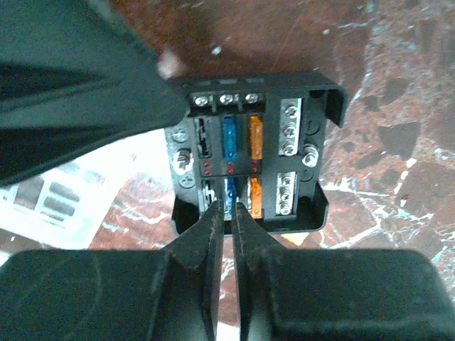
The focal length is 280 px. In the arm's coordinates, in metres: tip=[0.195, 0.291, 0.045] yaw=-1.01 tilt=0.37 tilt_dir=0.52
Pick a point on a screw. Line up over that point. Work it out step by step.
Screw: pixel (310, 152)
Where the gripper would land: (218, 200)
Gap right in the image ≈ 0.046 m
Gap up in the image ≈ 0.029 m
Image right, in the arm's axes = (cos(yaw), sin(yaw)) = (cos(-1.01), sin(-1.01)) = (0.532, -0.847)
Image up, in the arm's axes = (-sin(yaw), cos(yaw)) = (0.847, 0.532)
Move = gap right · image right + gap up · image up = 0.046 · (0.532, -0.847) + 0.029 · (0.847, 0.532) = (0.049, -0.024) m
New position = tip + move = (0.195, 0.291) + (0.049, -0.024) = (0.244, 0.267) m
Length of the move = √(0.049² + (-0.024)²) = 0.055 m
Lined up before moving (within 0.02 m)? 0.055 ≥ 0.02, so no
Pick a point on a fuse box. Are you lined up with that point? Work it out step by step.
Fuse box: pixel (247, 142)
Where the gripper would land: (218, 200)
Gap right in the image ≈ 0.014 m
Gap up in the image ≈ 0.035 m
Image right, in the arm's axes = (cos(yaw), sin(yaw)) = (cos(-1.01), sin(-1.01)) = (0.532, -0.847)
Image up, in the arm's axes = (-sin(yaw), cos(yaw)) = (0.847, 0.532)
Move = gap right · image right + gap up · image up = 0.014 · (0.532, -0.847) + 0.035 · (0.847, 0.532) = (0.037, 0.007) m
New position = tip + move = (0.195, 0.291) + (0.037, 0.007) = (0.232, 0.298) m
Length of the move = √(0.037² + 0.007²) = 0.038 m
Lined up (within 0.02 m)? 0.038 ≥ 0.02, so no
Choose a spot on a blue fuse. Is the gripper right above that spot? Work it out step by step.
Blue fuse: pixel (229, 126)
Where the gripper would land: (218, 200)
Gap right in the image ≈ 0.006 m
Gap up in the image ≈ 0.045 m
Image right, in the arm's axes = (cos(yaw), sin(yaw)) = (cos(-1.01), sin(-1.01)) = (0.532, -0.847)
Image up, in the arm's axes = (-sin(yaw), cos(yaw)) = (0.847, 0.532)
Move = gap right · image right + gap up · image up = 0.006 · (0.532, -0.847) + 0.045 · (0.847, 0.532) = (0.041, 0.019) m
New position = tip + move = (0.195, 0.291) + (0.041, 0.019) = (0.236, 0.310) m
Length of the move = √(0.041² + 0.019²) = 0.045 m
Lined up (within 0.02 m)? 0.045 ≥ 0.02, so no
